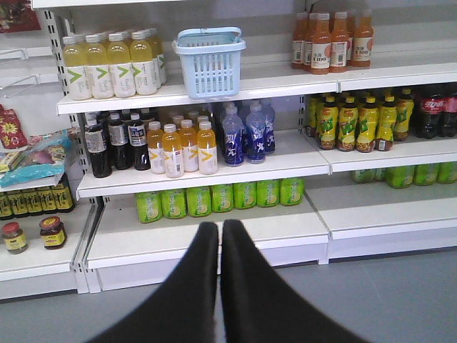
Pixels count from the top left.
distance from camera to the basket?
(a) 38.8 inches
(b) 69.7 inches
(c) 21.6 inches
(a)

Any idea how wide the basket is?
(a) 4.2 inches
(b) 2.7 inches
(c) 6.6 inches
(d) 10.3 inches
(c)

